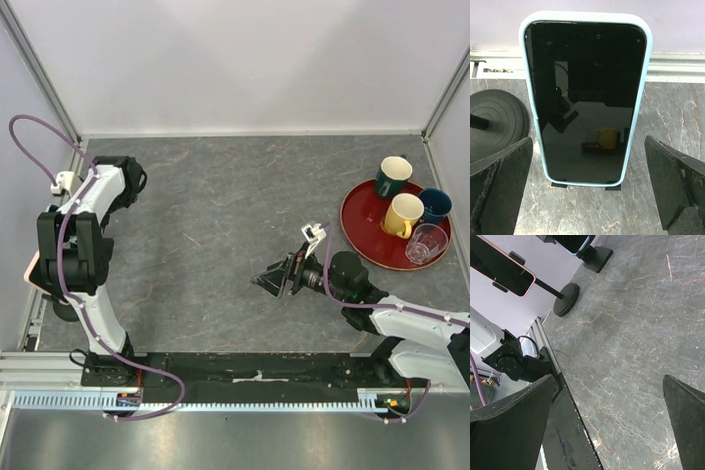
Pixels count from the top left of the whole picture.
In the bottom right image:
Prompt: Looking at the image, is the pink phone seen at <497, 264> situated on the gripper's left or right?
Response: Left

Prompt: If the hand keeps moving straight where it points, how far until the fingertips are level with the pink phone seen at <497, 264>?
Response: About 35.0 centimeters

